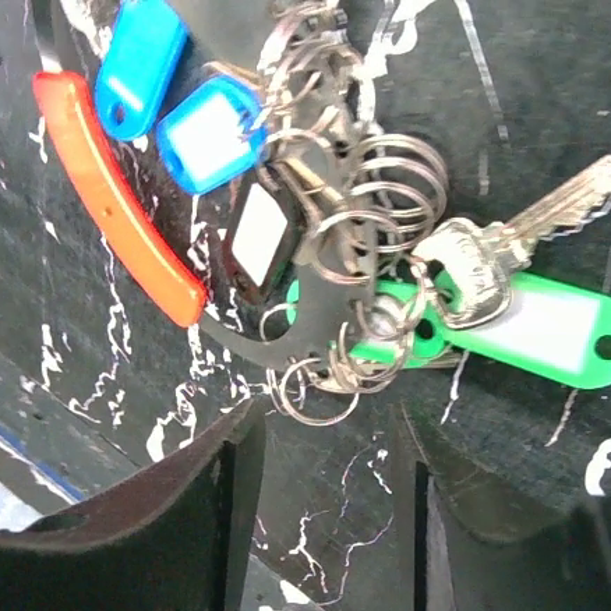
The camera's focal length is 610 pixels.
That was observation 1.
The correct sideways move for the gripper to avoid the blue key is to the right.
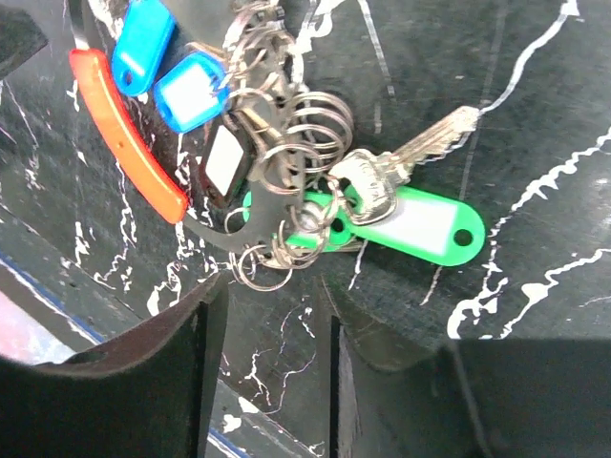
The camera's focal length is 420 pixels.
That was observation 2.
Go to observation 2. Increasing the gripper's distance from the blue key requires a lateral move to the right.
